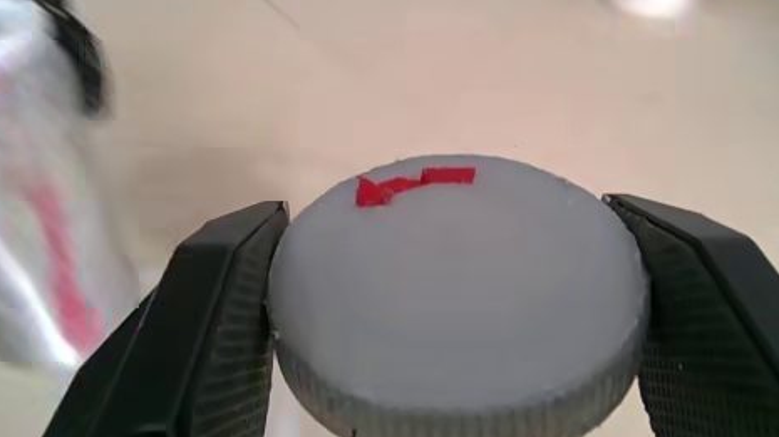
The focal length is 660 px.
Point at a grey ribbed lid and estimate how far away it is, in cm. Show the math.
Pixel: (461, 323)
Opposite edges: (270, 312), (647, 312)
Size in the image = 647 - 270 = 377 px
Physical size ≈ 4.6 cm
Distance = focal length · physical size / size in the image = 660 · 4.6 / 377 = 8.1 cm
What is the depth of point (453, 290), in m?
0.081
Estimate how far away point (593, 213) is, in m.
0.092
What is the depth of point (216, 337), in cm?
6.6
